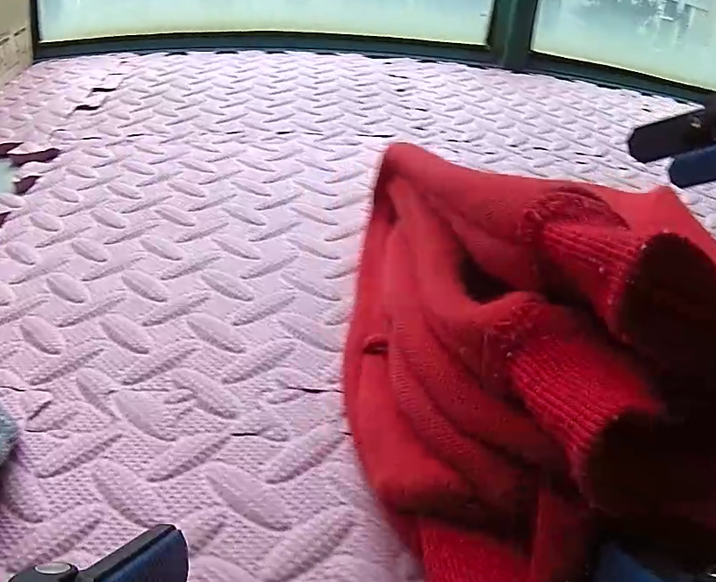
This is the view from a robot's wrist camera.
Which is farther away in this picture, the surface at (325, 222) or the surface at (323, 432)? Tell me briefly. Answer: The surface at (325, 222), I'd say.
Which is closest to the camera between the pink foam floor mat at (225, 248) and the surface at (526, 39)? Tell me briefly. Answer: The closer one is the pink foam floor mat at (225, 248).
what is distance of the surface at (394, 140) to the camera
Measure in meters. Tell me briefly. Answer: Around 0.478 m.
